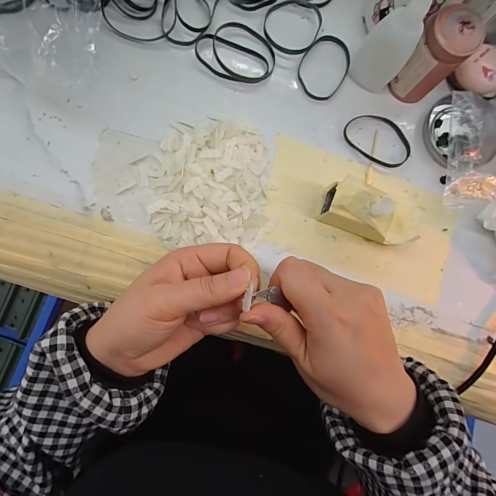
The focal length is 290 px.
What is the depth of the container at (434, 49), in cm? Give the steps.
Endpoints: (476, 12), (392, 95)
Real span ≈ 11.0 cm
Span in pixels = sqrt((476 - 392)^2 + (95 - 12)^2) = 118 px
Depth = focal length * real span / span in pixels = 290 * 11.0 / 118 = 27.0 cm
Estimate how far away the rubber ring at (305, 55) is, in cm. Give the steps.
Endpoints: (323, 35), (323, 101)
Real span ≈ 6.7 cm
Span in pixels = 101 - 35 = 66 px
Depth = focal length * real span / span in pixels = 290 * 6.7 / 66 = 29.4 cm
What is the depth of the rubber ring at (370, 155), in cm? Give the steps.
Endpoints: (351, 118), (407, 160)
Real span ≈ 7.0 cm
Span in pixels = sqrt((407 - 351)^2 + (160 - 118)^2) = 70 px
Depth = focal length * real span / span in pixels = 290 * 7.0 / 70 = 29.0 cm
